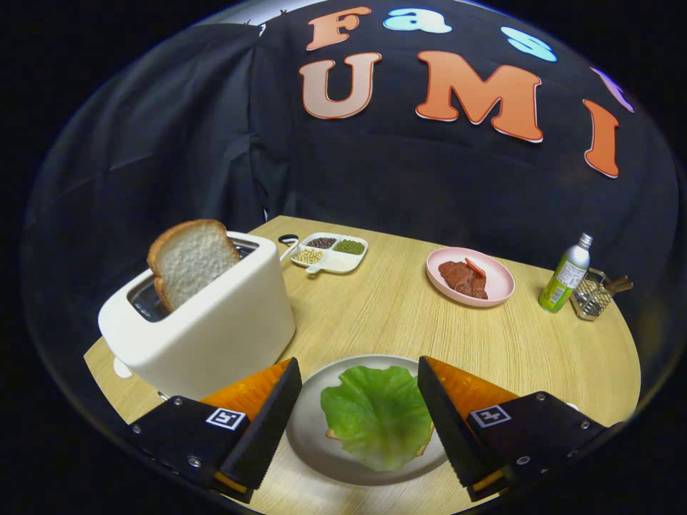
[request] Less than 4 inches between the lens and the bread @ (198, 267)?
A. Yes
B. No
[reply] B.
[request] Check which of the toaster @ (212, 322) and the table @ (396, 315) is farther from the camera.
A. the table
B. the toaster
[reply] A.
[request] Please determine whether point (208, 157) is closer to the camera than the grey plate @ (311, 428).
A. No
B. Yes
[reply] A.
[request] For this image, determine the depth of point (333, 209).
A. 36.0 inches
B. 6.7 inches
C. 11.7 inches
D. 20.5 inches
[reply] A.
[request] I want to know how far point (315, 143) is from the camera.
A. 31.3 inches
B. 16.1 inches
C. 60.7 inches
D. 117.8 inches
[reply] A.
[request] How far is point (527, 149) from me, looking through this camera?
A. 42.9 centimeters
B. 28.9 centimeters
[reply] A.
